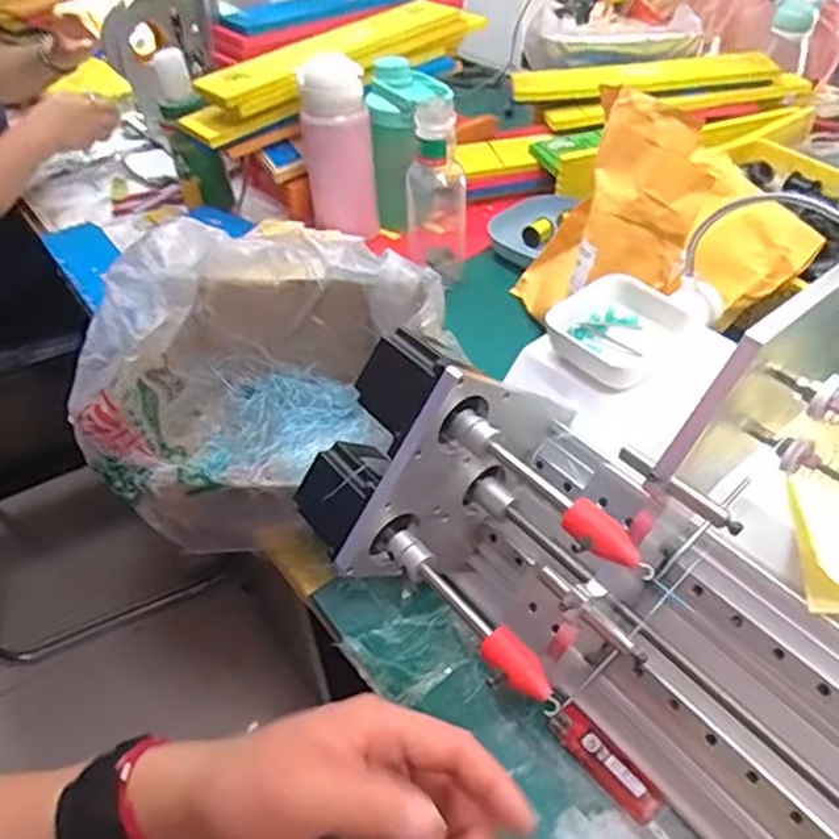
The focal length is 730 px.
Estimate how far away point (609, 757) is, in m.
0.445
